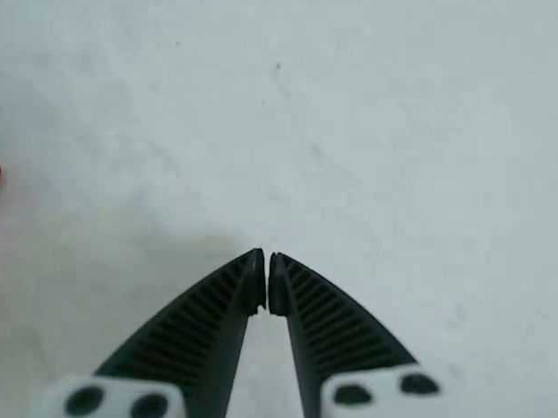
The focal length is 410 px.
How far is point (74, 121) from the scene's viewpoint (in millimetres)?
132

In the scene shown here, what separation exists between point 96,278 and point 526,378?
16.4cm

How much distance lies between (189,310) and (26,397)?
9.2 cm

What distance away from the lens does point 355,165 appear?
14.1 cm

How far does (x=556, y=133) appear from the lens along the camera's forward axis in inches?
5.74

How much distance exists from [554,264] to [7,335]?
0.20 metres

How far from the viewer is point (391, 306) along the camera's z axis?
15.0 centimetres

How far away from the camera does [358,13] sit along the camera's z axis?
134 mm

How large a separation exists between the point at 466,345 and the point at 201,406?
0.11 m

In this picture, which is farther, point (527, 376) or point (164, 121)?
point (527, 376)

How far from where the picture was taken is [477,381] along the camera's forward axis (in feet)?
0.52

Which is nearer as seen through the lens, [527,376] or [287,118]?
[287,118]

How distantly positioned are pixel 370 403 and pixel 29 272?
121 millimetres

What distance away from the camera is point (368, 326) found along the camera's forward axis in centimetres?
9.6

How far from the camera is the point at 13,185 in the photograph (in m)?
0.13

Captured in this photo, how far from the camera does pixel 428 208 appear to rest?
146 mm

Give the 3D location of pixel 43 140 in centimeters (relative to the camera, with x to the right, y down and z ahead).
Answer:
(-7.7, -2.2, 13.3)

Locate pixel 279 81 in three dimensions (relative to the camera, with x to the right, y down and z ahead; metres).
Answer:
(0.000, -0.042, 0.135)

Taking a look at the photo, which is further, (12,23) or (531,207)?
(531,207)

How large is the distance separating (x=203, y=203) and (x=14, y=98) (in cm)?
7.0

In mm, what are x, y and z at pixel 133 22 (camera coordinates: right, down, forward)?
(-47, -60, 129)
